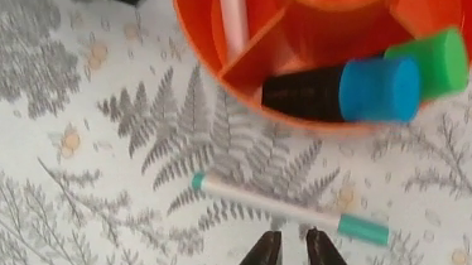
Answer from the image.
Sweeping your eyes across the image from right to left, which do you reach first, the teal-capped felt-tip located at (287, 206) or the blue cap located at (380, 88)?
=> the blue cap
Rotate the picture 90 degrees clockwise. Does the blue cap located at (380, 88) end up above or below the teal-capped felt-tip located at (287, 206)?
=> below
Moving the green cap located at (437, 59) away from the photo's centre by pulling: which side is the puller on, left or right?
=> right
